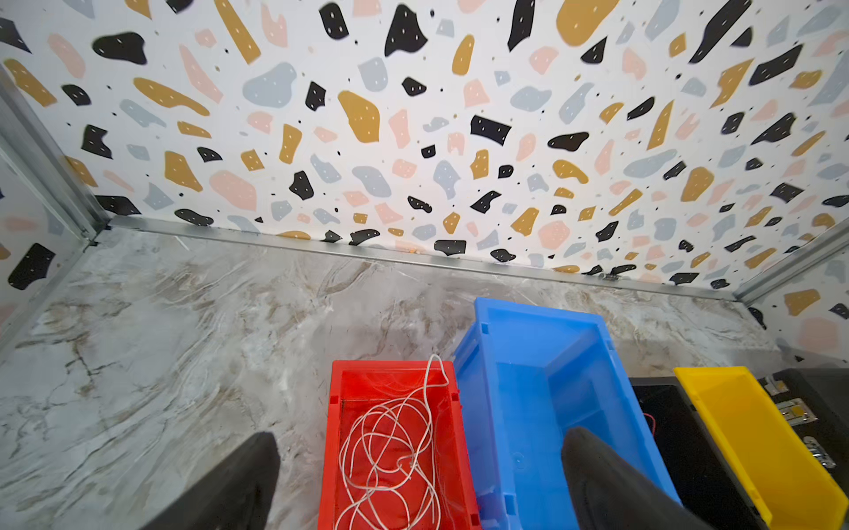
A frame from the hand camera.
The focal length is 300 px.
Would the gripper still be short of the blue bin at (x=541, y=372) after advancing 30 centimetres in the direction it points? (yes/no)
no
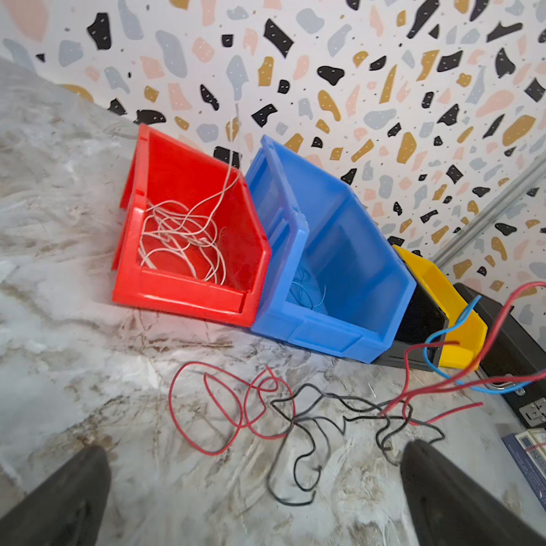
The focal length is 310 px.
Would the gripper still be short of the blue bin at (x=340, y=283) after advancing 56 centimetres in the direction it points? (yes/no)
no
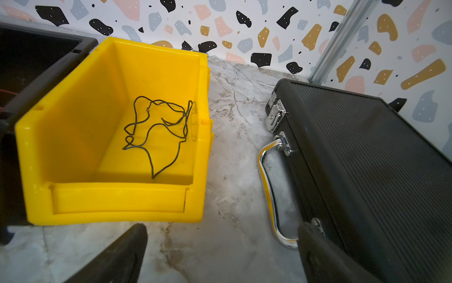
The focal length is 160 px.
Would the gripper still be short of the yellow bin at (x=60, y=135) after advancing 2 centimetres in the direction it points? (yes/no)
yes
